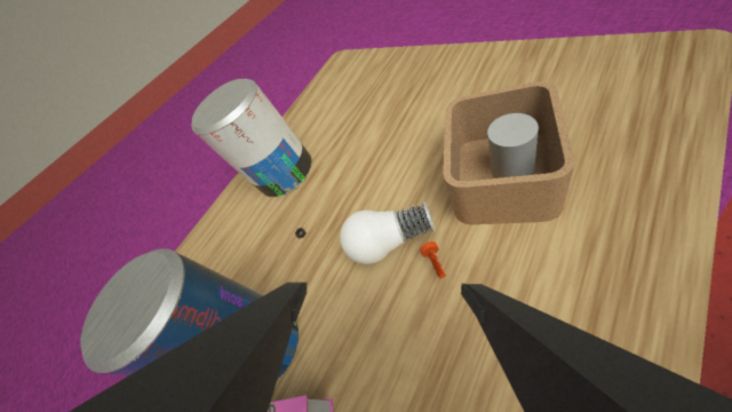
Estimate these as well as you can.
Query: How far back from the lens is the nut seen at x=299, y=231, in metres?
Result: Roughly 0.308 m from the viewpoint.
Query: Estimate the distance between the camera and the cylinder seen at x=512, y=145. [metres]
Result: Approximately 0.213 m.
Query: Depth estimate for the bin seen at x=475, y=163, please. [metres]
Result: Estimated at 0.272 m.
Query: Give the depth of the surface at x=269, y=256 relative to the camera. [metres]
Result: It's roughly 0.308 m from the lens.
Query: Of the can seen at x=160, y=311 and the bulb seen at x=382, y=231, is the latter farther from the camera? (Y/N)
Result: Y
Query: What's the depth to the surface at x=730, y=210, in metres?
Result: 0.861 m.
Query: Would the surface at x=515, y=115 be farther from the viewpoint than the surface at x=294, y=270? (Y/N)
Result: N
Query: Range to the surface at x=370, y=201, in metres?
Result: The depth is 0.297 m.
